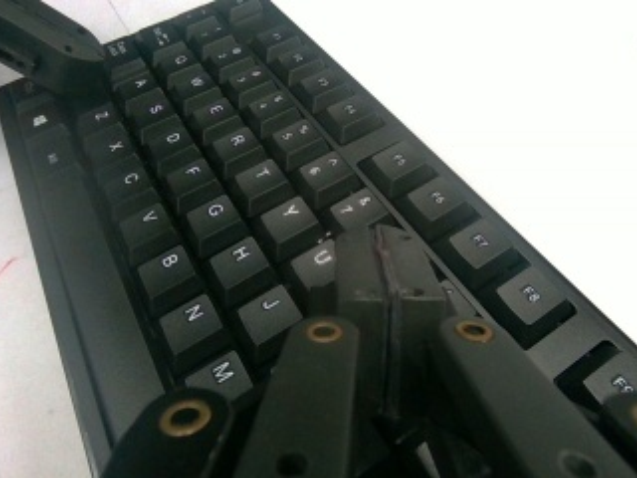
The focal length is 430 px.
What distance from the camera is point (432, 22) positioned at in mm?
215

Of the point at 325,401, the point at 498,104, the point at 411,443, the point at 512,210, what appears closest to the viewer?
the point at 325,401

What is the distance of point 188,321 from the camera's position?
11.6 cm

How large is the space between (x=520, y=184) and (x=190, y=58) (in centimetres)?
14.0

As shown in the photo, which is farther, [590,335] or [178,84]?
[178,84]

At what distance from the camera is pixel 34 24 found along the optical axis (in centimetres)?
15.8

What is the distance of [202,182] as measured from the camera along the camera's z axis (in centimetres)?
14.1

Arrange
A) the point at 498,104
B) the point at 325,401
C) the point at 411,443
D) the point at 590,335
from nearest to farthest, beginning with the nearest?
the point at 325,401 → the point at 411,443 → the point at 590,335 → the point at 498,104

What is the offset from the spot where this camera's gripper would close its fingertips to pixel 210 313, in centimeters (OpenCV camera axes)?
(-4.2, 1.4, 0.5)

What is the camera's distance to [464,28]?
0.690ft

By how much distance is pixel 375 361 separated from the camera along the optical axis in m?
0.078

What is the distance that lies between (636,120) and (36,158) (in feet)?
0.762

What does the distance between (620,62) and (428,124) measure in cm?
9.9

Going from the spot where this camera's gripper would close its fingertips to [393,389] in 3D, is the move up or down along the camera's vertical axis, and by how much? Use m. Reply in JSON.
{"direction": "down", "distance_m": 0.021}

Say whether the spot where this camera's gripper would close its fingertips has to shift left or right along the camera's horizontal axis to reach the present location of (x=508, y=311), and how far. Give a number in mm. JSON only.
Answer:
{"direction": "right", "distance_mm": 36}

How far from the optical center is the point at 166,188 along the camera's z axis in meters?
0.145

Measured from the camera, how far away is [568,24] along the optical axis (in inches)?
8.21

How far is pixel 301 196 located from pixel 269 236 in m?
0.020

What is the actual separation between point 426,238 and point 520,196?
0.174 feet

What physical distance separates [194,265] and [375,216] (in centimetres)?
5.5

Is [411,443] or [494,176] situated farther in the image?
[494,176]

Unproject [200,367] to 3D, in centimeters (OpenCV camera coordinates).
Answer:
(-3.0, 3.3, 11.1)

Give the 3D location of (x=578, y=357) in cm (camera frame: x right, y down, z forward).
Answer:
(6.4, 2.9, 10.3)

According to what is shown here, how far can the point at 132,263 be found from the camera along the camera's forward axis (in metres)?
0.130

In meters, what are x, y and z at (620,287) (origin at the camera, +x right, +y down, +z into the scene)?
(0.096, 0.016, 0.134)

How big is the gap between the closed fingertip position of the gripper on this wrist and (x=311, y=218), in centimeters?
2.6
